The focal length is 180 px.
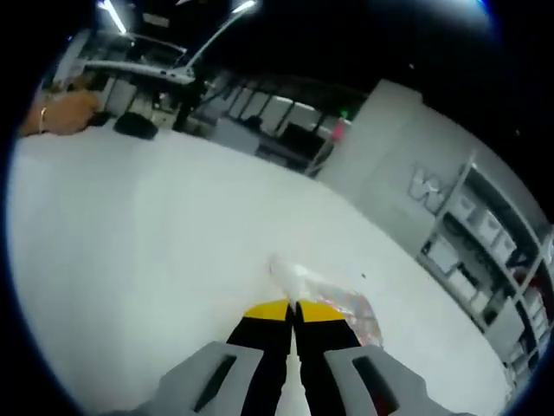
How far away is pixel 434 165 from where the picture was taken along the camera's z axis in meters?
1.859

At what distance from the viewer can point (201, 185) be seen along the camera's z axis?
232mm

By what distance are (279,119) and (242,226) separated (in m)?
3.984

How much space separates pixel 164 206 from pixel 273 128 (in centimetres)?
397.3

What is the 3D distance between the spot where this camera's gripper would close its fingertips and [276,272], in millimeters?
45

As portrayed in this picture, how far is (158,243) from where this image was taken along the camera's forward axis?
0.382ft

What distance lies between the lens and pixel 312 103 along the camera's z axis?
315.3cm

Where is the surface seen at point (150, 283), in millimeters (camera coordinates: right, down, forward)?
(-89, 44, 86)

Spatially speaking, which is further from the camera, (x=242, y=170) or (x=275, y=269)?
(x=242, y=170)

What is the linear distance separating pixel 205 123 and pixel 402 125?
2.939 meters

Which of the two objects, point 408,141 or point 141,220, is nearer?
point 141,220

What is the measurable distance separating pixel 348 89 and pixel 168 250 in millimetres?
3690

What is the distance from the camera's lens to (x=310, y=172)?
263.3 cm

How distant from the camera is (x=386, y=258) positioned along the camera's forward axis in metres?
0.420

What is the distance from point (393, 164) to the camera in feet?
7.241

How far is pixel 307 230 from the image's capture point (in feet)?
0.989

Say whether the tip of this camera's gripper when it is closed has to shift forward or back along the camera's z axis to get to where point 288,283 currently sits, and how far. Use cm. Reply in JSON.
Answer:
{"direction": "forward", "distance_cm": 2.9}

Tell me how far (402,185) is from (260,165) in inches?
90.81

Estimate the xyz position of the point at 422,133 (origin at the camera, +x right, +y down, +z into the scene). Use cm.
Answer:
(192.7, -118.2, 191.6)

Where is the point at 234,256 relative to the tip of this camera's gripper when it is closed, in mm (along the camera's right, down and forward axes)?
(-61, -18, 30)

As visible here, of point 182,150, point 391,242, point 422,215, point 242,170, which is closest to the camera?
point 182,150

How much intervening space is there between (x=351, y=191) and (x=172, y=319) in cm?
252.8

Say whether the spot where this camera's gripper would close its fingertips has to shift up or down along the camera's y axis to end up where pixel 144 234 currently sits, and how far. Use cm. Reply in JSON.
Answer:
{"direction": "up", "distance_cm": 4.0}

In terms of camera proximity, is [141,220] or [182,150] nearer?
[141,220]

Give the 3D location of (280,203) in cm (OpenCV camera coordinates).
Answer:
(-1.5, -2.2, 34.3)

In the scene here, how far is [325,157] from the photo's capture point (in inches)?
101.23

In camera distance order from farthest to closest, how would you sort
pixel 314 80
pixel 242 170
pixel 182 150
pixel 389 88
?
pixel 314 80
pixel 389 88
pixel 242 170
pixel 182 150
